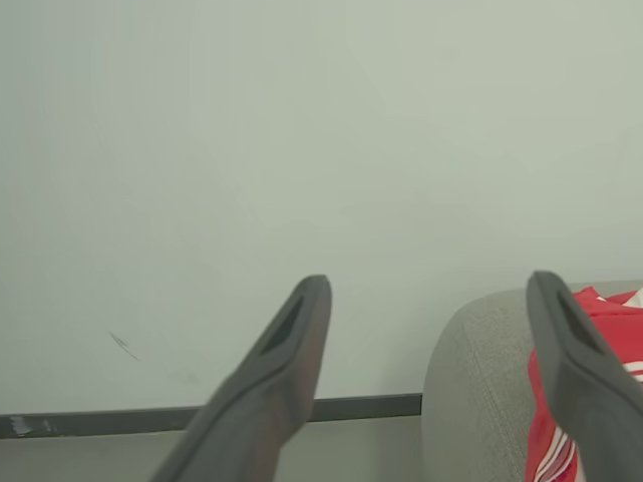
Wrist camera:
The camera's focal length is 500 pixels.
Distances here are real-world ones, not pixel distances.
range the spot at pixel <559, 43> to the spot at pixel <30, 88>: 721 mm
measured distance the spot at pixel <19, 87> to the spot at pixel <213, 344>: 453 mm
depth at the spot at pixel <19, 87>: 766 mm
